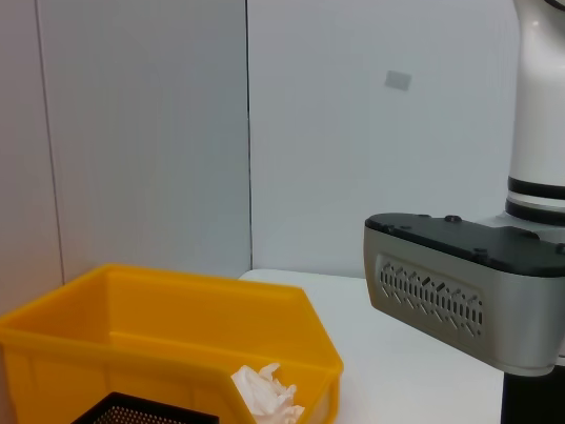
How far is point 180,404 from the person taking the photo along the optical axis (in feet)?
1.30

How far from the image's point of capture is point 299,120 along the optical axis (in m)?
0.85

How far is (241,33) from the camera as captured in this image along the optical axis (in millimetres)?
821

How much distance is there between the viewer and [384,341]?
68.0cm

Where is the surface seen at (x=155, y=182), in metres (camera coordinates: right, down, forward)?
(-0.128, -0.030, 0.642)

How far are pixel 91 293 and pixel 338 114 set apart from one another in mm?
431

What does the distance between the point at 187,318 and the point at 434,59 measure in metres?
0.46

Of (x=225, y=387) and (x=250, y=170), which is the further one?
(x=250, y=170)

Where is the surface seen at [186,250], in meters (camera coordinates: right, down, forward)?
(-0.108, 0.044, 0.722)

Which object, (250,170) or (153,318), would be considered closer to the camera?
(153,318)

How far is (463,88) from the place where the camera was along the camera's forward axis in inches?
31.22

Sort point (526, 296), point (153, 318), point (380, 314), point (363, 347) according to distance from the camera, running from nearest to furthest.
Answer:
point (526, 296), point (153, 318), point (363, 347), point (380, 314)

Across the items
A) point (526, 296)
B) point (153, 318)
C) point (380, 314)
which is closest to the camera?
point (526, 296)

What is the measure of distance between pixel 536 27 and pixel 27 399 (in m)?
0.39

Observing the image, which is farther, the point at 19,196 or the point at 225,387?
the point at 19,196

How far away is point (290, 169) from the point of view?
0.87 meters

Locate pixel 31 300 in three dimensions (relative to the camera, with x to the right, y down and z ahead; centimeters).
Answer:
(-18.8, 6.6, 48.2)

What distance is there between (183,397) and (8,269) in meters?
0.16

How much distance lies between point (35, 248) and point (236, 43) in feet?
1.40

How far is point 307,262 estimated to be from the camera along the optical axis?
90.0 centimetres

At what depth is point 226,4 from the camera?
2.535ft

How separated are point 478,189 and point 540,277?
23.95 inches

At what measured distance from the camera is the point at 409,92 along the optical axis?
810 mm
